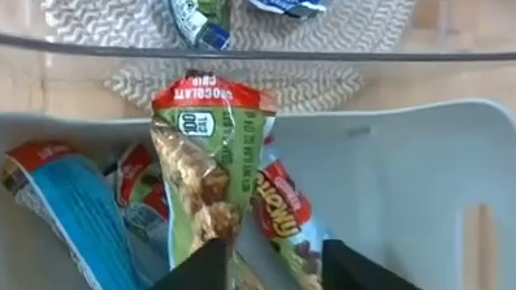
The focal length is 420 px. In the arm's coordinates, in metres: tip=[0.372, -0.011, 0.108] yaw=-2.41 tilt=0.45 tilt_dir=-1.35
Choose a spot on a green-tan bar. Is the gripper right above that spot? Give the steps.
Green-tan bar: at (206, 168)
Where the gripper would land: (211, 230)
Offset right in the picture: about -0.015 m
Offset up in the picture: about 0.024 m
Picture right, in the arm's axes = (cos(yaw), sin(yaw)) = (cos(-2.41), sin(-2.41)) = (-0.744, -0.668)
Picture up, in the arm's axes = (-sin(yaw), cos(yaw)) = (0.668, -0.744)
Move = offset right * picture right + offset up * picture up = -0.015 * (-0.744, -0.668) + 0.024 * (0.668, -0.744) = (0.027, -0.008) m
Target = tip + move = (0.372, -0.011) + (0.027, -0.008) = (0.399, -0.019) m
Distance to move = sqrt(0.027^2 + (-0.008)^2) = 0.028 m
Lined up (within 0.02 m)? 0.028 >= 0.02, so no
